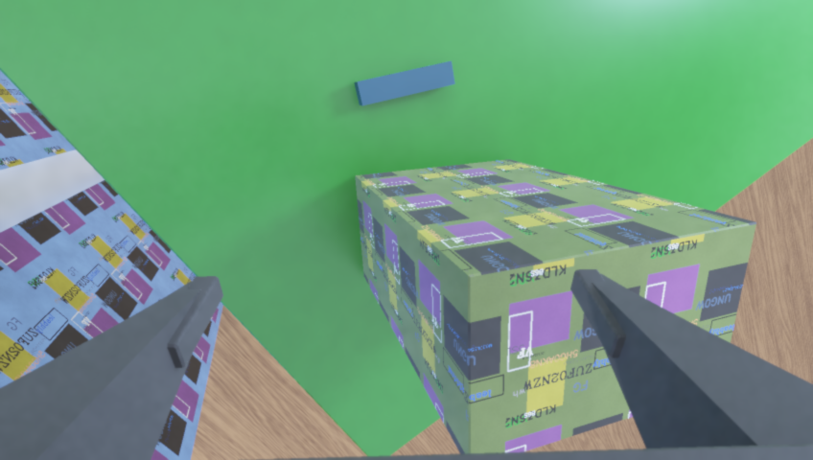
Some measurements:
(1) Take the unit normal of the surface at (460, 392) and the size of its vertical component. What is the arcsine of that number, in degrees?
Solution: 0
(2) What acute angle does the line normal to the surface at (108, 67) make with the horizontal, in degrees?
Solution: 90
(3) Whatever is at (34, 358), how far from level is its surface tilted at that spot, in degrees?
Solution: 90
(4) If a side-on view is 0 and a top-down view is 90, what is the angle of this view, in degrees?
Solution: 66
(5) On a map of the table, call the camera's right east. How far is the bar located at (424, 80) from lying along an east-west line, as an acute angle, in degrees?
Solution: 12
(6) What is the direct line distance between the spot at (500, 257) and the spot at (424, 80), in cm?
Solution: 23
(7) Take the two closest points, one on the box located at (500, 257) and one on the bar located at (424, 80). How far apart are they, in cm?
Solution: 6
